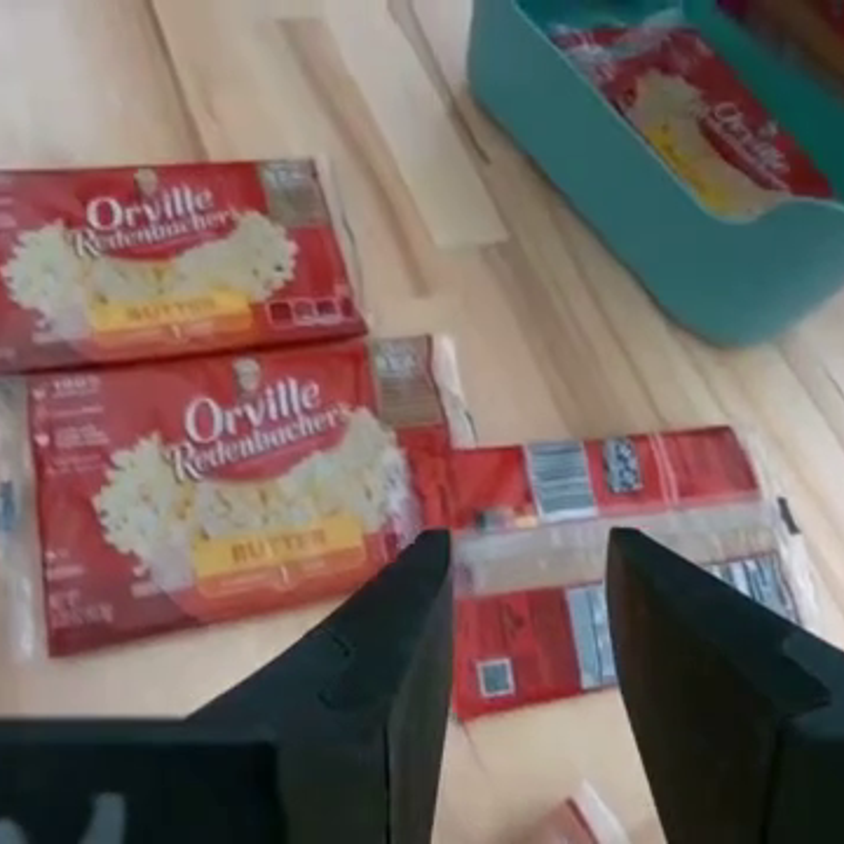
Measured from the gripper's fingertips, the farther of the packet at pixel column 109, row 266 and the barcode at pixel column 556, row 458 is the packet.
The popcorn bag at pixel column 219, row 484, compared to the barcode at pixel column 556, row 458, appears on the left side in the image.
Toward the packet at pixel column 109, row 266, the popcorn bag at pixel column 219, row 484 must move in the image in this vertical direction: up.
